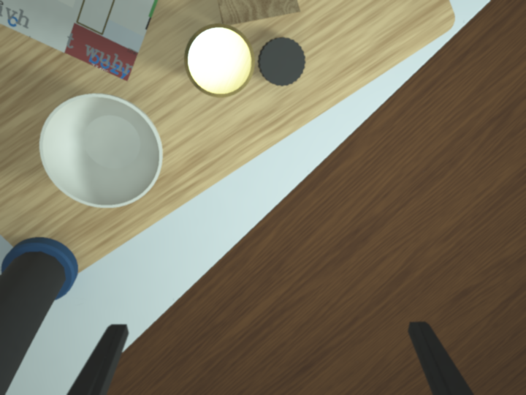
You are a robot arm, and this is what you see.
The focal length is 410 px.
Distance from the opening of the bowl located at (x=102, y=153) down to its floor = 55 mm
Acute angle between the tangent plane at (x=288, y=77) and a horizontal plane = 0 degrees
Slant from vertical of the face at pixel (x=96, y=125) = 90 degrees
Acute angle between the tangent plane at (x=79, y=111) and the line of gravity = 36 degrees
